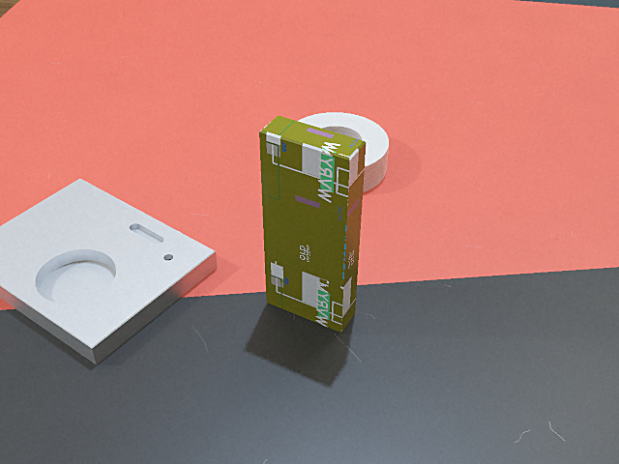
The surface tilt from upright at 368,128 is 90 deg.
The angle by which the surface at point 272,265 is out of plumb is 0 deg.
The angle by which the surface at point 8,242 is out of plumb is 90 deg.
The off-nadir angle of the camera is 50 deg.
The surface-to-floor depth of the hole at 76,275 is 0.008 m.
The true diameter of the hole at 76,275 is 0.040 m.
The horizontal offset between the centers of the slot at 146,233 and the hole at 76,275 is 0.045 m.
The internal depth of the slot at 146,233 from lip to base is 0.003 m.
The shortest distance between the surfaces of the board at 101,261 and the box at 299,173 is 0.037 m.
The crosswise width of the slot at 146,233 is 0.006 m.
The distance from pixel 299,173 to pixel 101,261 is 0.138 m.
